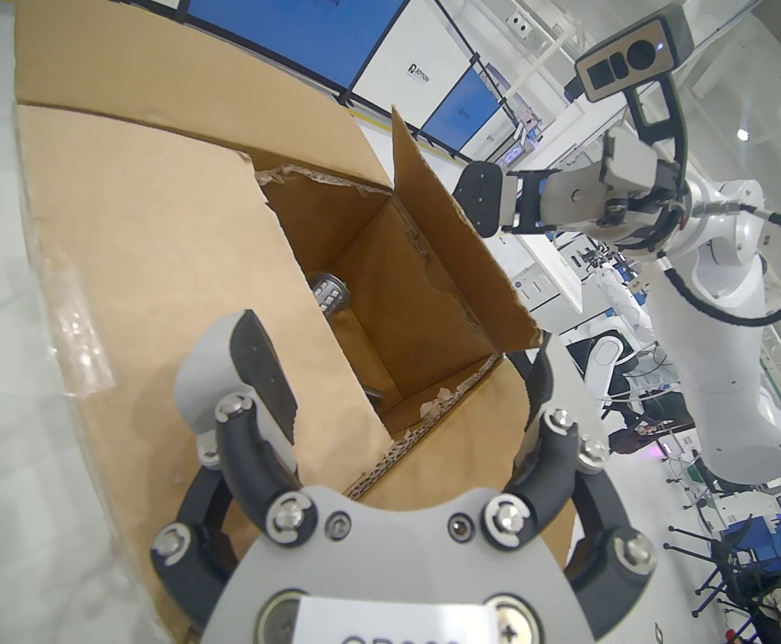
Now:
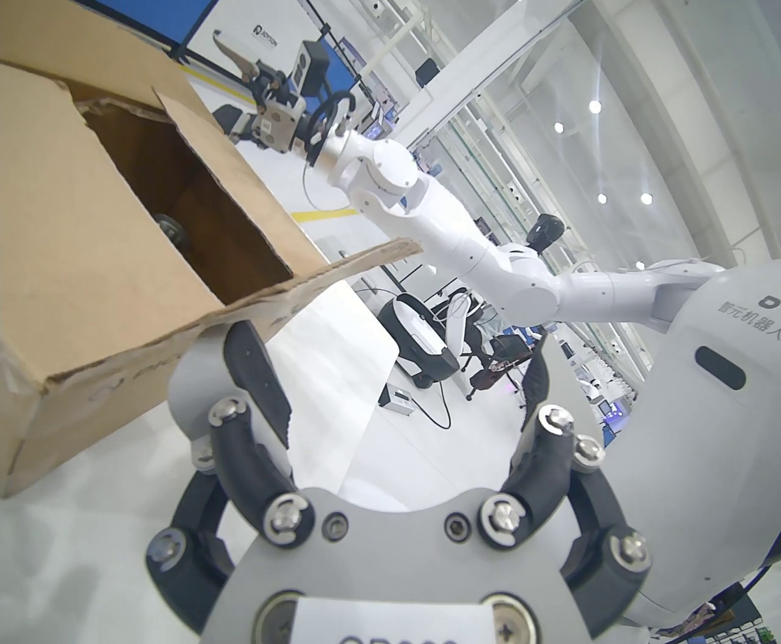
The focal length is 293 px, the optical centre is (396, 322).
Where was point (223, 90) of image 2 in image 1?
[382, 128]
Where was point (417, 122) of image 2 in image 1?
[563, 139]
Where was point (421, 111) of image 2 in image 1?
[569, 126]
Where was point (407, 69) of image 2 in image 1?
[554, 86]
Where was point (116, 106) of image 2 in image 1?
[299, 173]
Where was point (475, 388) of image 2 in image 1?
[612, 449]
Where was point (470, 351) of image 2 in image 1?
[610, 404]
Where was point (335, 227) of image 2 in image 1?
hidden
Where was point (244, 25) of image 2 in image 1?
[401, 65]
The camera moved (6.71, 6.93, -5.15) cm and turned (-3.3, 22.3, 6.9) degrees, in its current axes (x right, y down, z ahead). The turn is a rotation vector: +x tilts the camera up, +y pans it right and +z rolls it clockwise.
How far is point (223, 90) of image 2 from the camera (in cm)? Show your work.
Same point in image 1: (382, 128)
Lens distortion: too large to triangulate
Depth by eye ≈ 242.8 cm
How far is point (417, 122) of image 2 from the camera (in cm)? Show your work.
Same point in image 1: (563, 139)
Lens distortion: too large to triangulate
Depth by eye ≈ 484.4 cm
